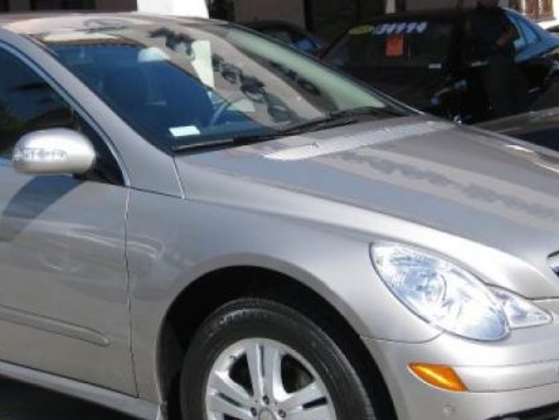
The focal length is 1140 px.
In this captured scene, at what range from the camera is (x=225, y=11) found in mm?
21643

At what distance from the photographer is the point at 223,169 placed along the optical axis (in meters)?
3.89

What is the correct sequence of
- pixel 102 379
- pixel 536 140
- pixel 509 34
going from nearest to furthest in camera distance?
pixel 102 379 → pixel 536 140 → pixel 509 34

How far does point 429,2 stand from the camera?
62.5ft

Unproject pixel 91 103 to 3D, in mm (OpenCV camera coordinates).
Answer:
(-700, -395, 4195)

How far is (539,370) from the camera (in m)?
3.41

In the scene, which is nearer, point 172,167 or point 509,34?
point 172,167

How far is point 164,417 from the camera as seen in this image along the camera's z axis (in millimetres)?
4002

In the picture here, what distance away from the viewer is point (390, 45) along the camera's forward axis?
429 inches

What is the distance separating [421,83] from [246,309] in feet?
23.1

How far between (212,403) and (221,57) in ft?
5.53

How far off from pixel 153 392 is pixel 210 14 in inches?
701

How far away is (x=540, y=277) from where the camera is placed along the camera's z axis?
11.5ft

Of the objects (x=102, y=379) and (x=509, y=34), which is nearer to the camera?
(x=102, y=379)

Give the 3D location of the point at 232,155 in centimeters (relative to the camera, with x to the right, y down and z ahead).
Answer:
(-17, -19, 402)

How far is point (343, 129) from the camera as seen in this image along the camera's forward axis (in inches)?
175

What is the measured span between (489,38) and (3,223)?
711cm

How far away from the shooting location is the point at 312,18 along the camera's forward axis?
67.0 ft

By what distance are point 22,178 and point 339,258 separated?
145cm

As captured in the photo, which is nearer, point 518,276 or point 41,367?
point 518,276

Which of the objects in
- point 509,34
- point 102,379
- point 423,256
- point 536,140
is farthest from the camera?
point 509,34

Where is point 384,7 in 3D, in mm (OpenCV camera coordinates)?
(1803, -3479, 19664)

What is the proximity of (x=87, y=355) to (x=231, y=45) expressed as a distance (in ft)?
5.40
